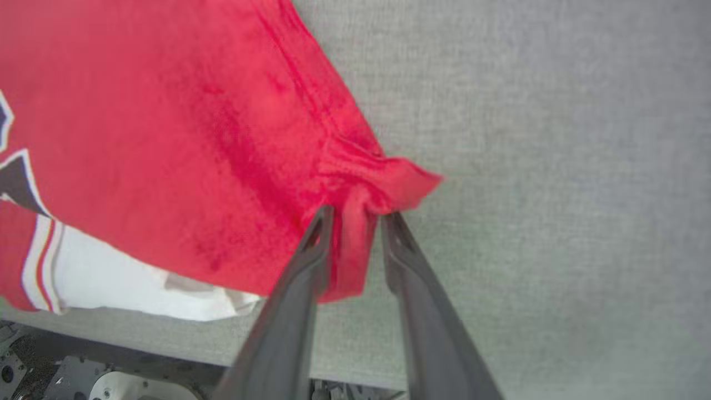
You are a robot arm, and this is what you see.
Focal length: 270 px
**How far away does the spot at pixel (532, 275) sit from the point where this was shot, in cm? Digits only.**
12.3

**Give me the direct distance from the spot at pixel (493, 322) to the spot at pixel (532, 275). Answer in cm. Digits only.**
2.8

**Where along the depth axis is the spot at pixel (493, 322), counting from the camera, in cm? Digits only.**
12.2

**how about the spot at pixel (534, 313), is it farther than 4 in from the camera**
yep

